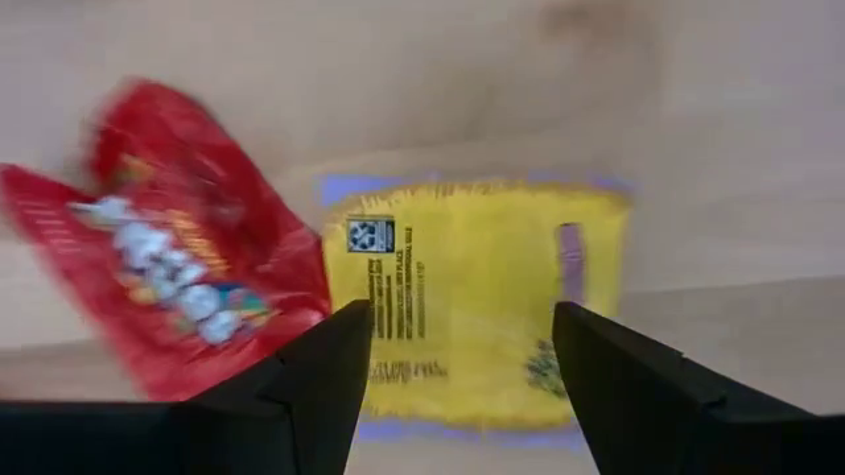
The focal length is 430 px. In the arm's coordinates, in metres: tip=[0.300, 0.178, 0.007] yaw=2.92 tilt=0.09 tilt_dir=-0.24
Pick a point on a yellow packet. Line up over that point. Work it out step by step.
Yellow packet: pixel (470, 310)
Where the gripper would land: (465, 293)
Error right in the image: about 0.001 m
Error up in the image: about -0.006 m
Image right, in the arm's axes = (cos(yaw), sin(yaw)) = (cos(2.92), sin(2.92)) = (-0.976, 0.220)
Image up, in the arm's axes = (-sin(yaw), cos(yaw)) = (-0.220, -0.976)
Move = error right * image right + error up * image up = 0.001 * (-0.976, 0.220) + (-0.006) * (-0.220, -0.976) = (0.000, 0.006) m
Target = tip + move = (0.300, 0.178) + (0.000, 0.006) = (0.300, 0.184) m
Distance to move = sqrt(0.000^2 + 0.006^2) = 0.006 m
Lined up already (within 0.02 m)? 0.006 < 0.02, so yes
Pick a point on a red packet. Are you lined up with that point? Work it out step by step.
Red packet: pixel (173, 285)
Where the gripper would land: (465, 293)
Error right in the image: about -0.079 m
Error up in the image: about 0.003 m
Image right, in the arm's axes = (cos(yaw), sin(yaw)) = (cos(2.92), sin(2.92)) = (-0.976, 0.220)
Image up, in the arm's axes = (-sin(yaw), cos(yaw)) = (-0.220, -0.976)
Move = error right * image right + error up * image up = -0.079 * (-0.976, 0.220) + 0.003 * (-0.220, -0.976) = (0.076, -0.020) m
Target = tip + move = (0.300, 0.178) + (0.076, -0.020) = (0.376, 0.158) m
Distance to move = sqrt(0.076^2 + (-0.020)^2) = 0.079 m
Lined up (within 0.02 m)? 0.079 >= 0.02, so no
